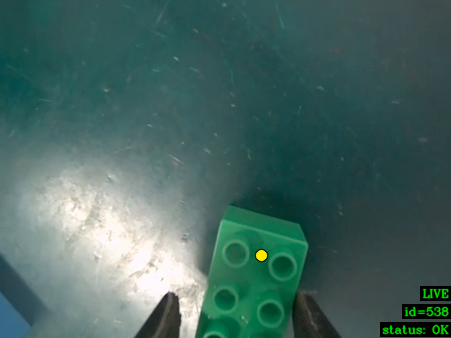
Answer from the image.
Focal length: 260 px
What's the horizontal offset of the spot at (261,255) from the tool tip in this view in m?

0.012 to the right

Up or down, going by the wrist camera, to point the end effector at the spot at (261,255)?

up

